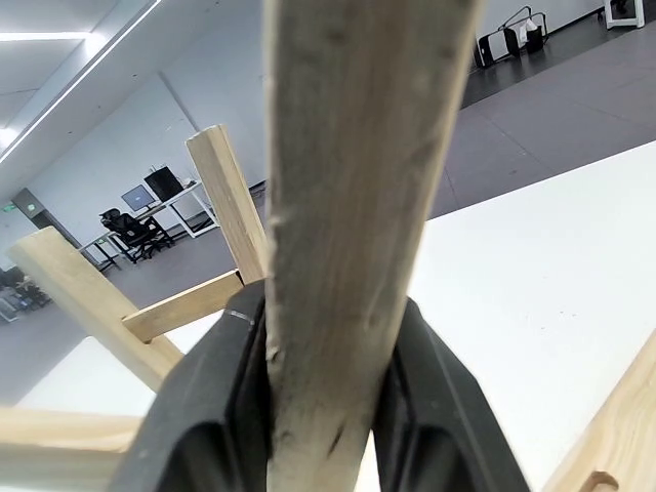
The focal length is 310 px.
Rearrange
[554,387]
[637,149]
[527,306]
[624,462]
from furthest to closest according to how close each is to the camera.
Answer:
1. [637,149]
2. [527,306]
3. [554,387]
4. [624,462]

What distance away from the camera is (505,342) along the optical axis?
22.5cm

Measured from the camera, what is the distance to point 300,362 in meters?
0.061

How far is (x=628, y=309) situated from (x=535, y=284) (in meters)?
0.059

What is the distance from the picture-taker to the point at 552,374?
7.56 inches

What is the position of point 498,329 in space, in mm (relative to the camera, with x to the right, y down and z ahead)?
(130, 50, 236)

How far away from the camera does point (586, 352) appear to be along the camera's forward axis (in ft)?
0.634

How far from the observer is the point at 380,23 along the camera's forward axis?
0.040 meters

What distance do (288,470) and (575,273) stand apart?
269mm

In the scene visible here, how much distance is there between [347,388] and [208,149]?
13.6 centimetres

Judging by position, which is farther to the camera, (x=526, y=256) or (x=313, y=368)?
(x=526, y=256)

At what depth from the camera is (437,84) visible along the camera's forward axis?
0.044 metres

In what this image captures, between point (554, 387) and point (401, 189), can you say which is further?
point (554, 387)

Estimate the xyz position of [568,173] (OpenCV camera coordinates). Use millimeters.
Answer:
(268, -100, 345)

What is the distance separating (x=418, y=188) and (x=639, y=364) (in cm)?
20.7

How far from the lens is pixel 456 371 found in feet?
0.199

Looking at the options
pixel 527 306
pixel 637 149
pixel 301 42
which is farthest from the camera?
pixel 637 149

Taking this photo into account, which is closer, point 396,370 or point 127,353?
point 396,370

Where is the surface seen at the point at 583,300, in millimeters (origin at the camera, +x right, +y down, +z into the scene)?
(183, 26, 222)

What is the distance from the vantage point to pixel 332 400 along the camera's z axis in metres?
0.064

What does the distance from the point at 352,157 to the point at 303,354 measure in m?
0.037

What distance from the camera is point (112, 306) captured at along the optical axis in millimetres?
226

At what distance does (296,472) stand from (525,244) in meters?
0.301
